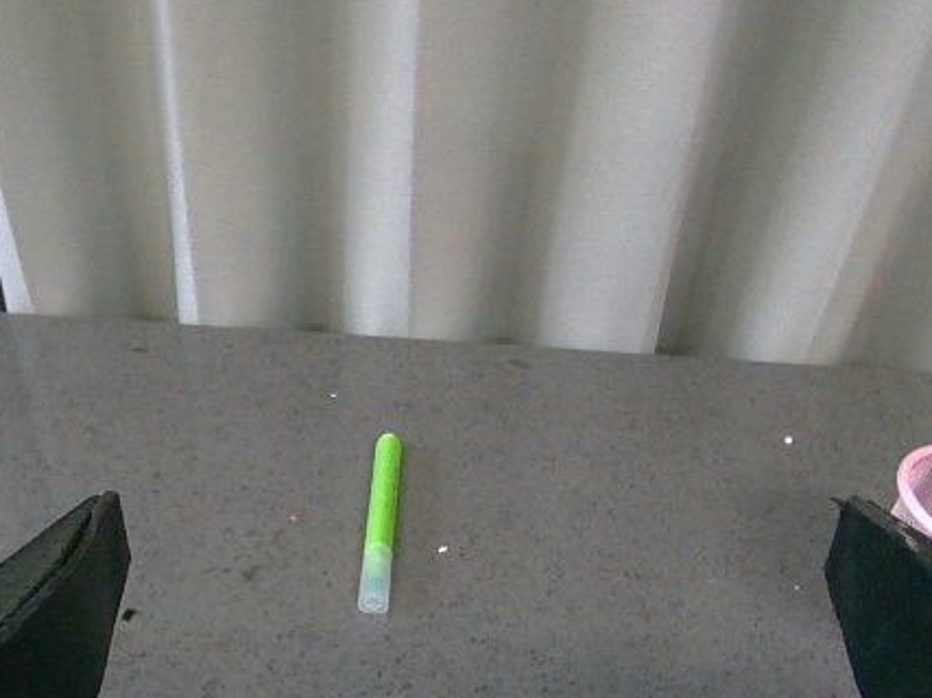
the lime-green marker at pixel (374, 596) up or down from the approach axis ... down
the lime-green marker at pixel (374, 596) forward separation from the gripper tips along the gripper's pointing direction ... 24.4cm
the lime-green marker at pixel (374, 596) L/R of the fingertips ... left
